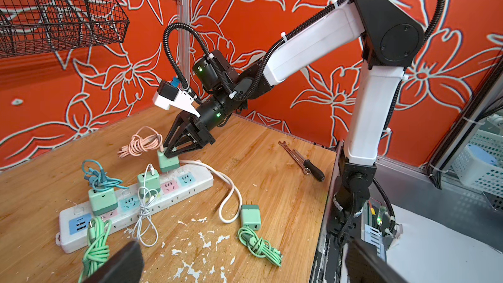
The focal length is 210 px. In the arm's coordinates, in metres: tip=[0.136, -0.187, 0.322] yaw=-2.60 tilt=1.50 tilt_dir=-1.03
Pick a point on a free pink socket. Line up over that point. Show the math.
Free pink socket: at (168, 185)
Going straight down, the gripper lands: below the picture
Error right in the picture ≈ -0.148 m
Error up in the picture ≈ 0.311 m
Picture right, in the arm's axes = (cos(yaw), sin(yaw)) = (cos(-2.60), sin(-2.60)) = (-0.857, -0.516)
Picture up, in the arm's axes = (-sin(yaw), cos(yaw)) = (0.516, -0.857)
Move = error right × picture right + error up × picture up = -0.148 × (-0.857, -0.516) + 0.311 × (0.516, -0.857) = (0.287, -0.190) m
Goal = tip + move = (0.136, -0.187) + (0.287, -0.190) = (0.423, -0.377) m
Distance to move = √(0.287² + (-0.190)²) = 0.344 m
Lined up before the move (within 0.02 m)? 0.344 ≥ 0.02, so no
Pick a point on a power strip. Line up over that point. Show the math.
Power strip: at (73, 241)
Going straight down, the gripper lands: below the picture
Error right in the picture ≈ -0.274 m
Error up in the picture ≈ 0.173 m
Picture right, in the arm's axes = (cos(yaw), sin(yaw)) = (cos(-2.60), sin(-2.60)) = (-0.857, -0.516)
Picture up, in the arm's axes = (-sin(yaw), cos(yaw)) = (0.516, -0.857)
Move = error right × picture right + error up × picture up = -0.274 × (-0.857, -0.516) + 0.173 × (0.516, -0.857) = (0.324, -0.007) m
Goal = tip + move = (0.136, -0.187) + (0.324, -0.007) = (0.460, -0.194) m
Distance to move = √(0.324² + (-0.007)²) = 0.324 m
Lined up before the move (within 0.02 m)? 0.324 ≥ 0.02, so no
